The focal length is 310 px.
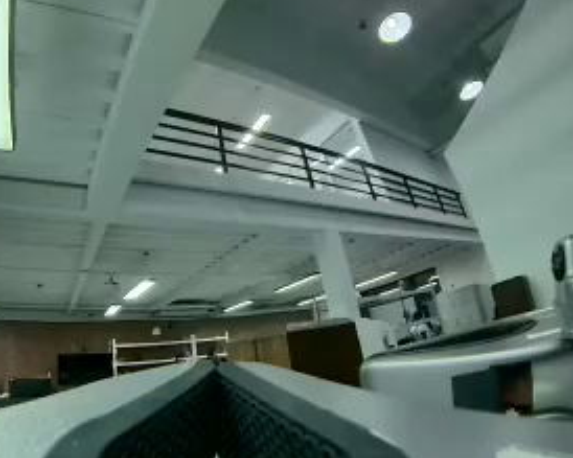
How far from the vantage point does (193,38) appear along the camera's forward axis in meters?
1.133

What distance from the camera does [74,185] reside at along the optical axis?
2240 mm

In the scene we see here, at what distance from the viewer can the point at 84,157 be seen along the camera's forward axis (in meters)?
1.953

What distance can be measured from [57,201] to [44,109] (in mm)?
968

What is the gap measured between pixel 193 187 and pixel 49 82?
5.812 feet

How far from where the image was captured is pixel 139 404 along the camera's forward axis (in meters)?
0.071

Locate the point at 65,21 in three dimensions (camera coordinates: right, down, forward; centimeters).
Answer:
(-93.3, -93.5, 100.1)

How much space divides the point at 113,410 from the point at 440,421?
7.9cm

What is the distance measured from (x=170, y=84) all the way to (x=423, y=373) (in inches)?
60.43

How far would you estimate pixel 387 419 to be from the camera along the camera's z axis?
7.2cm

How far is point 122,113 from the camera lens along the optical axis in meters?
1.417

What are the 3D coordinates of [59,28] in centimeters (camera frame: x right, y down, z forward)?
(-97.9, -92.3, 101.6)

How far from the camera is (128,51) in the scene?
4.207ft

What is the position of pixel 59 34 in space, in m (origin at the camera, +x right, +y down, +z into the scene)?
(-0.998, -0.909, 1.043)

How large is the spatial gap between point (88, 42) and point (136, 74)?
0.314 meters

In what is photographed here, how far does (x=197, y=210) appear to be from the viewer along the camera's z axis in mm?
2997

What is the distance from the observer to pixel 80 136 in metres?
1.737
